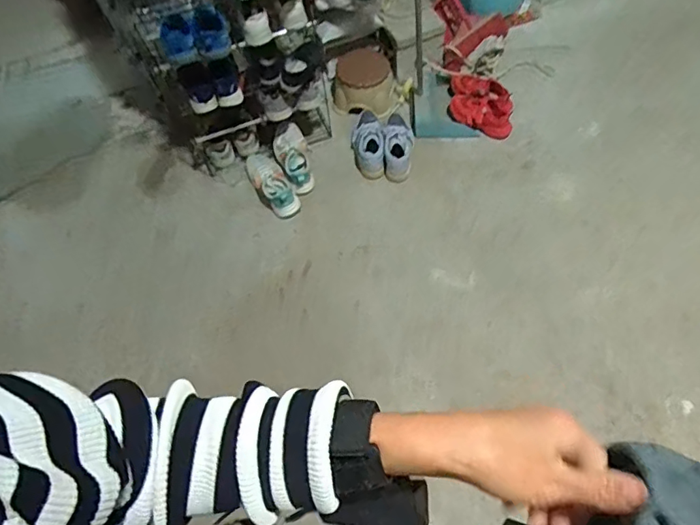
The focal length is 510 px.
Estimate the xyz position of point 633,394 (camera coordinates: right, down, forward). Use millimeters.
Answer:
(748, 350, 1297)

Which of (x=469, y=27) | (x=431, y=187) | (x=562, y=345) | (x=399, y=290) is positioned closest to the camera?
(x=562, y=345)

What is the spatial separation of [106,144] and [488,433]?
7.251 feet

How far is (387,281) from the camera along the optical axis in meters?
1.562

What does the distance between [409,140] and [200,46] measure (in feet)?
2.333

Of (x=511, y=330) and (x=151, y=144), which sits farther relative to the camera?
(x=151, y=144)

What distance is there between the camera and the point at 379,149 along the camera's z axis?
1701mm

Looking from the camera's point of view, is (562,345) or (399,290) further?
(399,290)

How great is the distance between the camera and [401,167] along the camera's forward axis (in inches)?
67.92

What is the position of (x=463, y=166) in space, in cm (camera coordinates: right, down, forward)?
(39.6, -33.4, 174.5)

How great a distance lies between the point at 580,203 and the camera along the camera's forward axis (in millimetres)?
1611

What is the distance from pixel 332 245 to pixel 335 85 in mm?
596

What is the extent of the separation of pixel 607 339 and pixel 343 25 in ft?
4.407

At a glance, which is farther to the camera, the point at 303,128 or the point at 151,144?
the point at 151,144

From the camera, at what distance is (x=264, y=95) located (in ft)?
5.345

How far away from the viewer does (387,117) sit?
1.834 m

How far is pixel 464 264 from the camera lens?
1.572 metres

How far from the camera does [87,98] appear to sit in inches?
90.45

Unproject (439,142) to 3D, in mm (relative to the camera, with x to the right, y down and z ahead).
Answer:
(318, -425, 1793)

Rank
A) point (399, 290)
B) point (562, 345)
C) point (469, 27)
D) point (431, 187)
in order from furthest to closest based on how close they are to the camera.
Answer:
1. point (469, 27)
2. point (431, 187)
3. point (399, 290)
4. point (562, 345)

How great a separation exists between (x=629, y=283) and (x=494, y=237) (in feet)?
1.392

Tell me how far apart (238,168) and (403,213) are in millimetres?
617

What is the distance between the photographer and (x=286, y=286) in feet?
5.276
